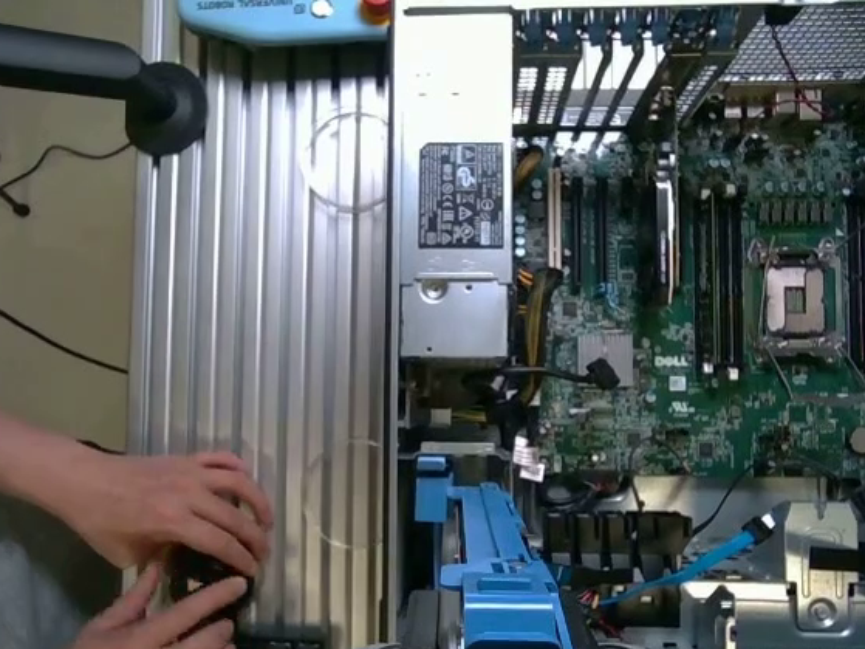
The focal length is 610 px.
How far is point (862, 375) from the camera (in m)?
0.490
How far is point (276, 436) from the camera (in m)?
0.536
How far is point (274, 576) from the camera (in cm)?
52.9
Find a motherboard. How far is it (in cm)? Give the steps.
Position in the image: (751, 336)
Opposite edges: (707, 122), (719, 475)
Size in pixels = √((719 − 707)² + (475 − 122)²) = 353 px
True size ≈ 29.3 cm
Distance = focal length × true size / size in pixels = 610 × 29.3 / 353 = 50.6 cm
